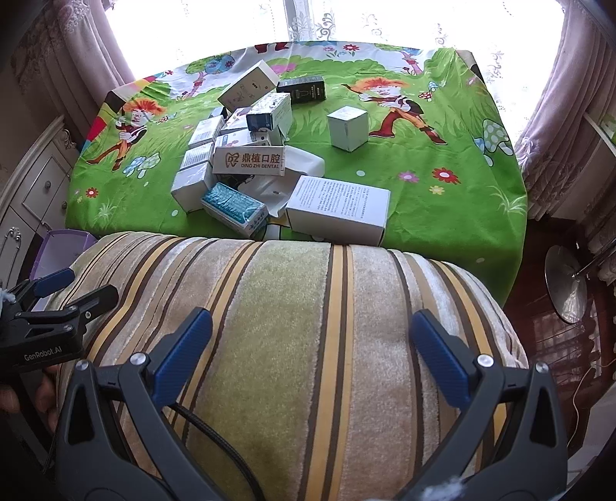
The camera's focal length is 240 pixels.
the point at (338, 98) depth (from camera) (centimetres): 37
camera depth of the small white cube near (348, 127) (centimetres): 25
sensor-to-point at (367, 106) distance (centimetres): 35
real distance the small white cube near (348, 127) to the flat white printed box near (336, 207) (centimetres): 12
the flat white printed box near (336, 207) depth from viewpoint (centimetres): 19
